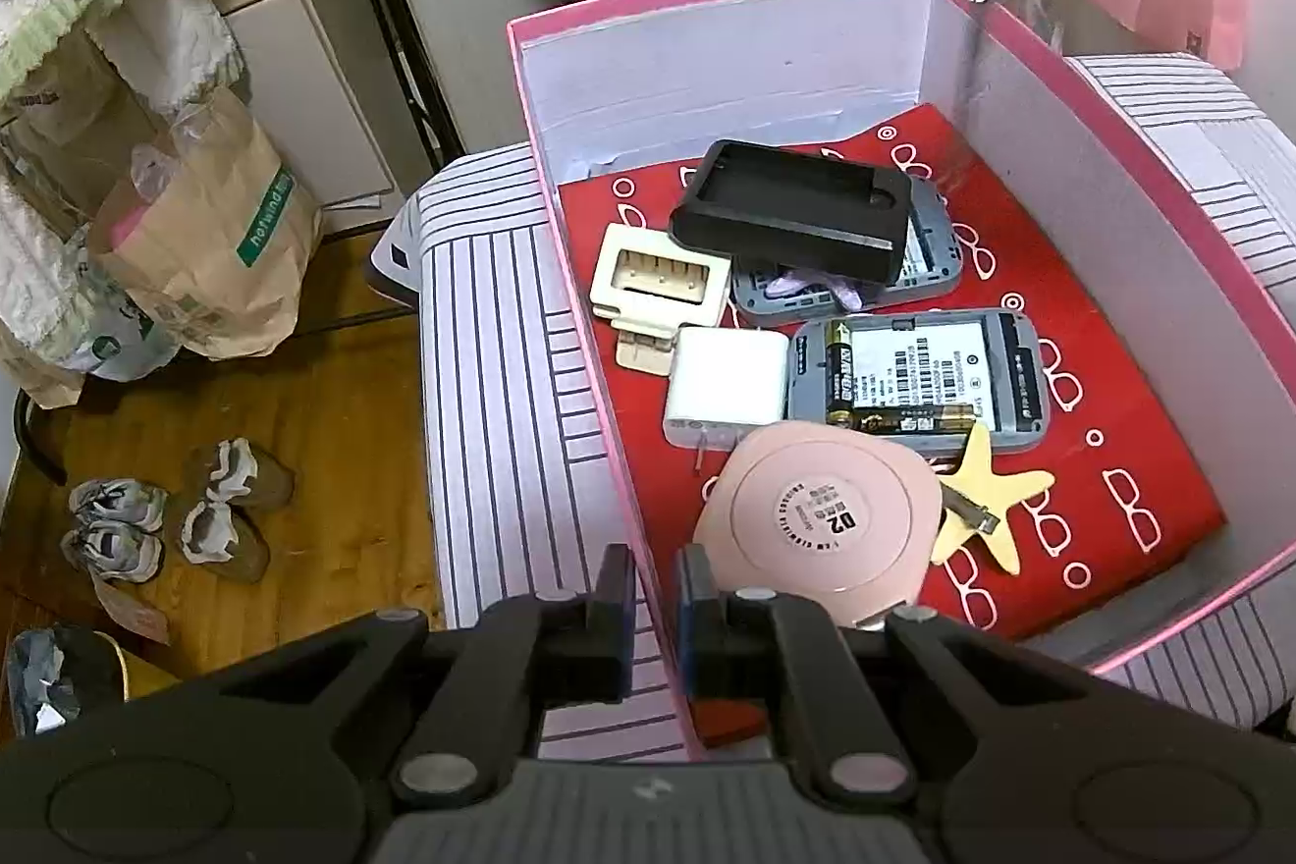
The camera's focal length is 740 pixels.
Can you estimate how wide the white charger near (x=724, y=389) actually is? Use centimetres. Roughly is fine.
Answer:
4
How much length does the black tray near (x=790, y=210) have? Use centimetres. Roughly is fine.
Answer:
9
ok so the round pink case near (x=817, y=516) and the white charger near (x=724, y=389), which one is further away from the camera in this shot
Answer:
white charger
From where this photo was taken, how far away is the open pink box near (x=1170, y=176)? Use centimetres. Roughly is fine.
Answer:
19
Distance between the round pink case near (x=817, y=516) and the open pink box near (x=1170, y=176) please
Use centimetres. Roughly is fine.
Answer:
17
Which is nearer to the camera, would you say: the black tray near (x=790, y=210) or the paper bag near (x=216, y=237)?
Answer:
black tray
